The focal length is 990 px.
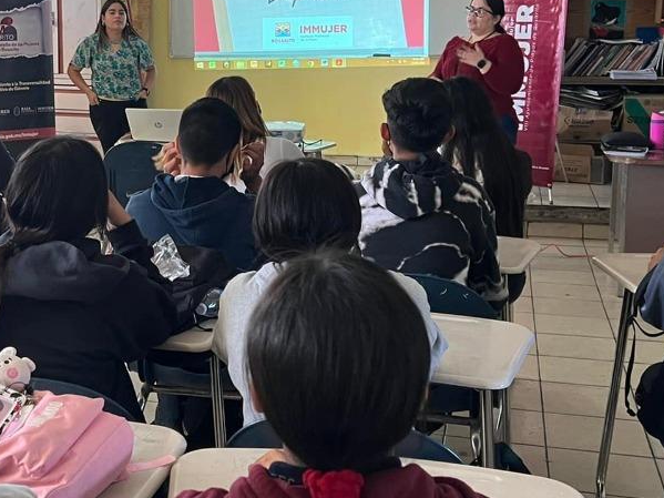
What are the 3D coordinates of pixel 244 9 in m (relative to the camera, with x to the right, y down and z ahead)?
(-0.65, -1.80, 7.31)

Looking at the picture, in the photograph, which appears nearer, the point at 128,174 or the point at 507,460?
the point at 507,460

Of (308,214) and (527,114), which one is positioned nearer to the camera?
(308,214)

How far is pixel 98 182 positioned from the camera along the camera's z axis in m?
1.84

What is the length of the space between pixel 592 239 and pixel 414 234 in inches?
150

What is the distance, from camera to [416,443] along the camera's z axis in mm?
1541

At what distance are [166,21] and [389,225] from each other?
5.51 metres

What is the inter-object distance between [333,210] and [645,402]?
0.89 metres

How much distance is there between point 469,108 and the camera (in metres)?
3.20

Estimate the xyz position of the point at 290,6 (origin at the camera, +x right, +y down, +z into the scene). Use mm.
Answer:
(-299, -1777, 7179)

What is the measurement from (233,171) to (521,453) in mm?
1242

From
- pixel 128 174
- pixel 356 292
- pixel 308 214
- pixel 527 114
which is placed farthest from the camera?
pixel 527 114

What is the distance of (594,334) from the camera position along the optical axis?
170 inches

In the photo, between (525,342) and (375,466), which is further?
(525,342)

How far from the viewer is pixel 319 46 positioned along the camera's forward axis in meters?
7.24

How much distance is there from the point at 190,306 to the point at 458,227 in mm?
738

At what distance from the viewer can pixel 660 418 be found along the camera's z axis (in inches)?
87.0

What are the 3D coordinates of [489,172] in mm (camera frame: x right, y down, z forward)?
(490, -245, 3227)

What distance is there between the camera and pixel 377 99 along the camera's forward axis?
7481 millimetres

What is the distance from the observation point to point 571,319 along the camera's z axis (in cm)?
449

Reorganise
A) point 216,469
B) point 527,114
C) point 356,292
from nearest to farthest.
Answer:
point 356,292
point 216,469
point 527,114

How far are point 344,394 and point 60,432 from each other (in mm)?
549

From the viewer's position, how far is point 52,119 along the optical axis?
7077mm
